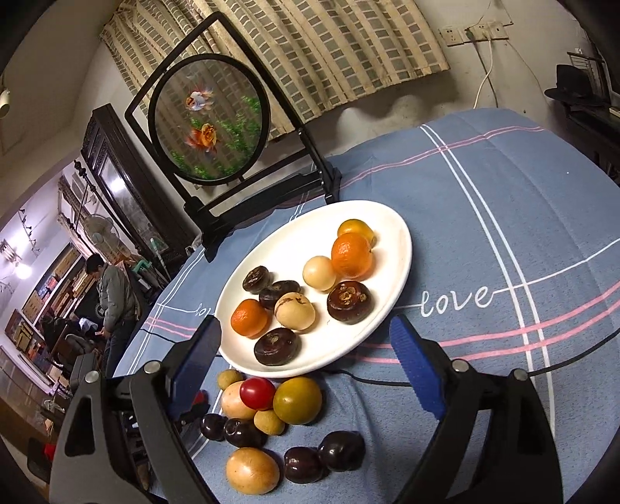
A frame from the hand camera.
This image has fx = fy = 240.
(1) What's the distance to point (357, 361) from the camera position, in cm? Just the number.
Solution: 18.3
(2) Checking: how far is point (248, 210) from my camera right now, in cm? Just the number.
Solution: 53.5
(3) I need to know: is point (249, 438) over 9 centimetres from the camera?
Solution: yes
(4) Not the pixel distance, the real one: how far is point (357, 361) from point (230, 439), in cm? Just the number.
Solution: 13.2
